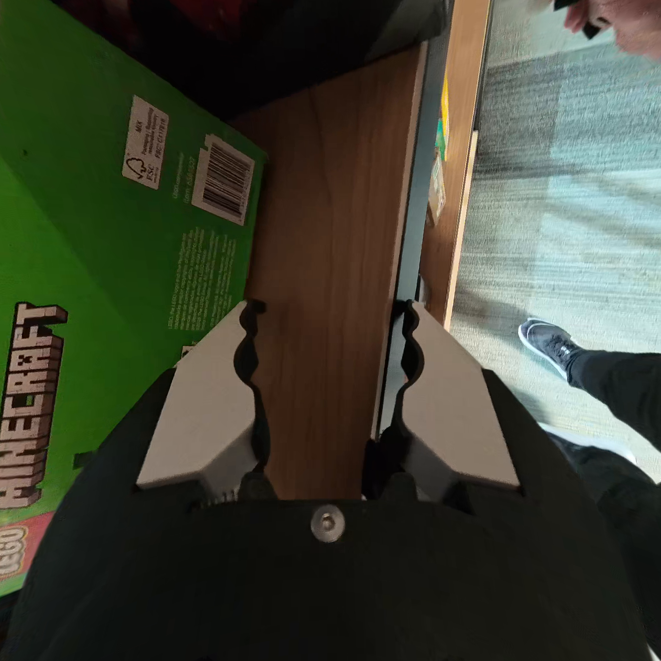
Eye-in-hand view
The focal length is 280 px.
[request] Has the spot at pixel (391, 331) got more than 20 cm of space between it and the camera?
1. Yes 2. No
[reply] 2. No
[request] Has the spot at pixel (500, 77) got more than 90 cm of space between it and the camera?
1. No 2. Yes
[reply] 2. Yes
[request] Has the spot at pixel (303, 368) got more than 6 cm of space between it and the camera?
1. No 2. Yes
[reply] 2. Yes
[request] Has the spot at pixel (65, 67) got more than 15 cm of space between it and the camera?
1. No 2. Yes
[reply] 1. No
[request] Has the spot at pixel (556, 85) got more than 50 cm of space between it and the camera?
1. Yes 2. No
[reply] 1. Yes
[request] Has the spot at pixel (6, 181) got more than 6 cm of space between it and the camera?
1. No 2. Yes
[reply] 2. Yes
